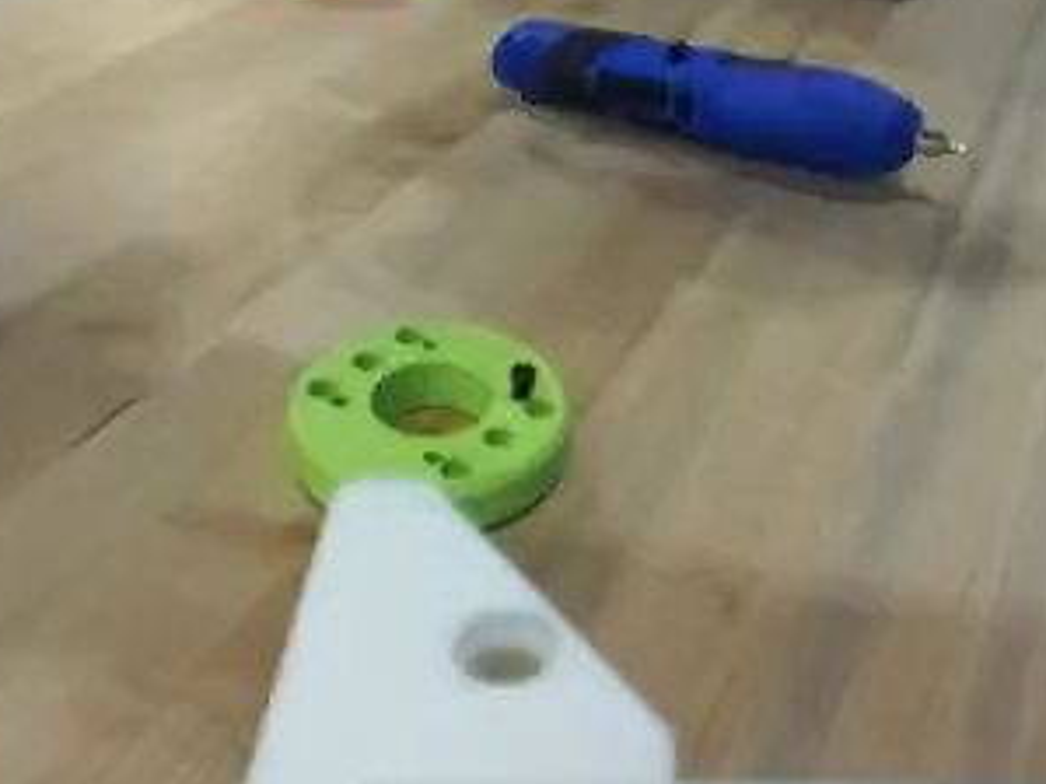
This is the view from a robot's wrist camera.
Can I get the width of the screwdriver? Tell me briefly.
44 millimeters
Please identify which of the screwdriver and the holder is nearest the camera. Tell me briefly.
Should be the holder.
From end to end, how long is the screwdriver? Tell me briefly.
About 209 millimeters, I think.
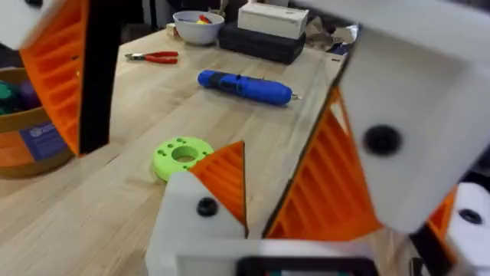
Please identify which of the white bowl and the green disc is nearest the camera. Tell me briefly.
Should be the green disc.
